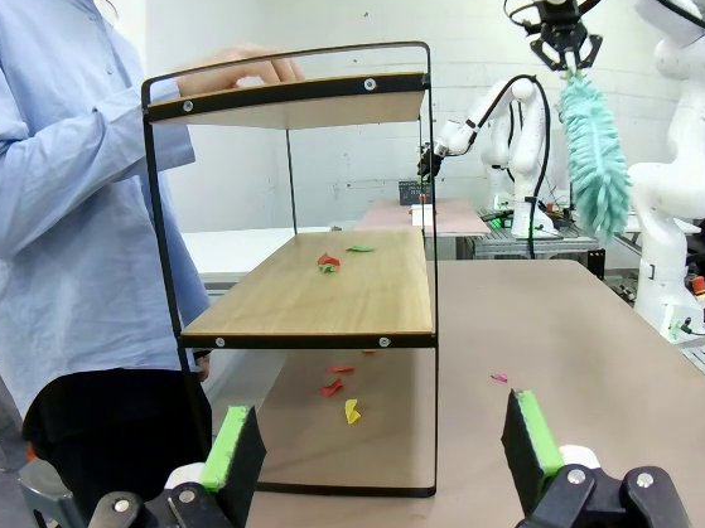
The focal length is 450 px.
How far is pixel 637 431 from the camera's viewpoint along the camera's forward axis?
1.309 ft

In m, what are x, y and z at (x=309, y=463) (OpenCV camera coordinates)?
(-0.043, 0.196, 0.417)

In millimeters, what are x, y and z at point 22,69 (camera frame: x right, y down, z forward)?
(-337, -205, 351)

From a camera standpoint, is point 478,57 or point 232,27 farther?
point 478,57

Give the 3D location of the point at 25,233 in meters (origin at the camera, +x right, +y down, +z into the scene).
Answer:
(-0.301, -0.032, 0.345)

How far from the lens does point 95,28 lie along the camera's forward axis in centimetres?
47.9

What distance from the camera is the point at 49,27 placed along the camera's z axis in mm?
392

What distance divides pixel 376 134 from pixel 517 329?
2.994 metres

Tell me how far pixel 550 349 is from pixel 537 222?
1.531m

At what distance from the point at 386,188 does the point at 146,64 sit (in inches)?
85.41

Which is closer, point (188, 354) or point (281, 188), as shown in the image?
point (188, 354)

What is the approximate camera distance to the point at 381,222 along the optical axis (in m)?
2.053

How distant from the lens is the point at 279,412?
0.513 m

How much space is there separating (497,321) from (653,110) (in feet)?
11.939

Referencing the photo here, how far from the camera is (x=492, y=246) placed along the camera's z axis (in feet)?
6.869

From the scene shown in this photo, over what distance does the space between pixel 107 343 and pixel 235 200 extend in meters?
2.378

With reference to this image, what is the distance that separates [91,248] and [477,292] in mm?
689

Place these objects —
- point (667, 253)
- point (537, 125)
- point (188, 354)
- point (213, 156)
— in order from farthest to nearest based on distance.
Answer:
point (213, 156) → point (537, 125) → point (667, 253) → point (188, 354)

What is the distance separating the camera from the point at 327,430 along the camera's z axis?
0.471 m

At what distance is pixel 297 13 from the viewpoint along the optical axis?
326.9cm

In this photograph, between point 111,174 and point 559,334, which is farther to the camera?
point 559,334

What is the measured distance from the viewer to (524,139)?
6.143ft

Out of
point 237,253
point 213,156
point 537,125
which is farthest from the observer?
point 213,156
